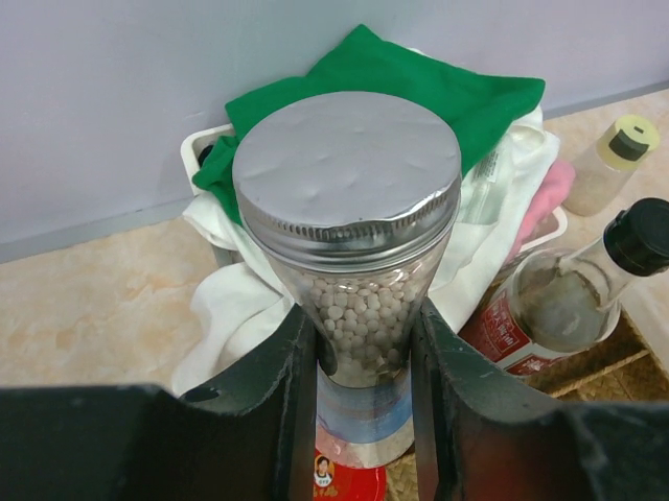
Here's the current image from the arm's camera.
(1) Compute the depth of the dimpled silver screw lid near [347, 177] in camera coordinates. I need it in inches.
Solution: 3.7 in
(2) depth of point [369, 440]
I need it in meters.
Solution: 0.146 m
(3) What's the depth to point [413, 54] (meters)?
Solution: 0.382 m
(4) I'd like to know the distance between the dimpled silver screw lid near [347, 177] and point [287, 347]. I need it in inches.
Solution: 1.5 in
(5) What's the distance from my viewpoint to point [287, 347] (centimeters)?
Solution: 10.0 cm
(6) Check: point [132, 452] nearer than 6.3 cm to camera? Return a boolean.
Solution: true
